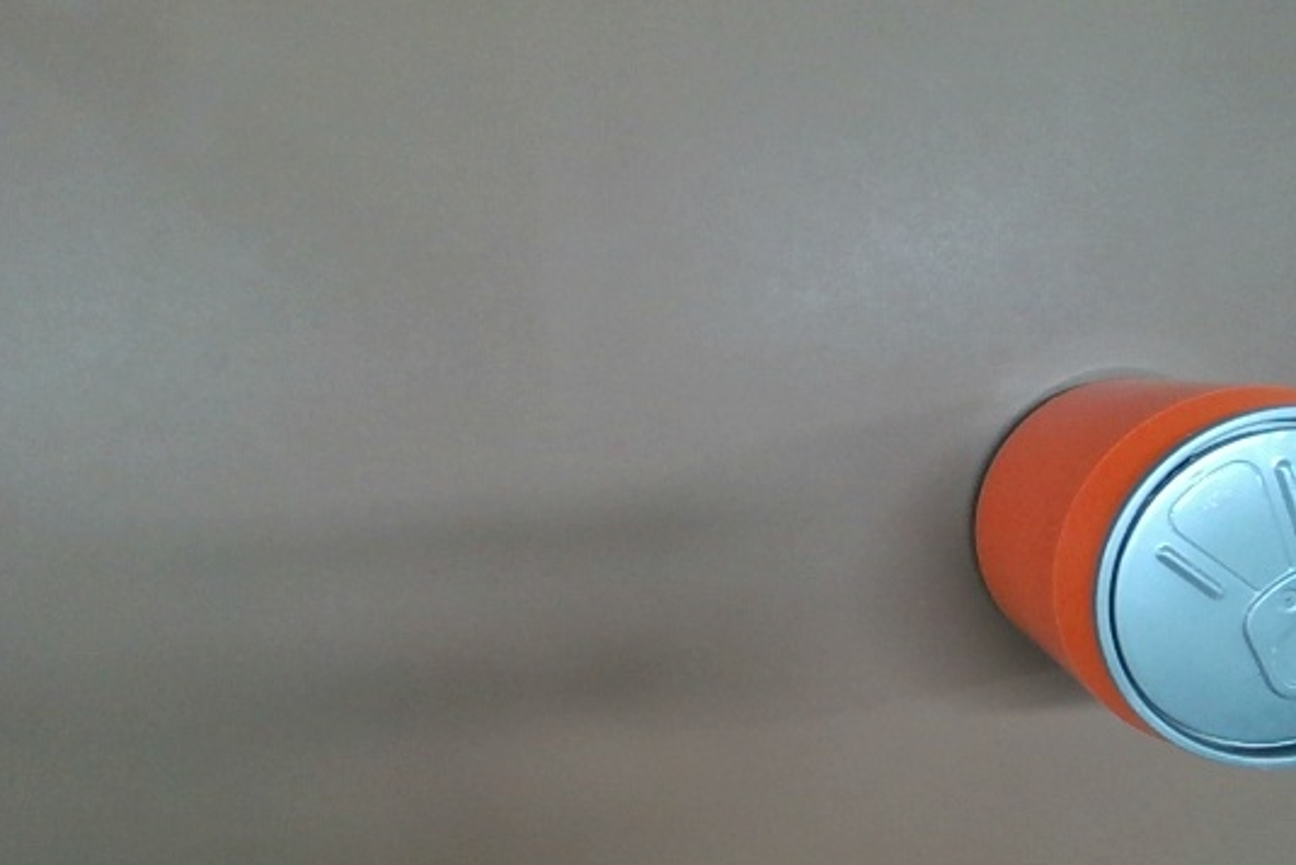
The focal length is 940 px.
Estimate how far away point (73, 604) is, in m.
0.649
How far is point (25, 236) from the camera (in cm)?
59.8
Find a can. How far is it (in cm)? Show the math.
Location: (1239, 560)
Endpoints: (1213, 756), (1233, 386)
Size in pixels = sqrt((1233 - 1213)^2 + (756 - 386)^2) = 371 px
True size: about 17.1 cm
Distance = focal length * true size / size in pixels = 940 * 17.1 / 371 = 43.3 cm
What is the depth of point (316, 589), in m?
0.642
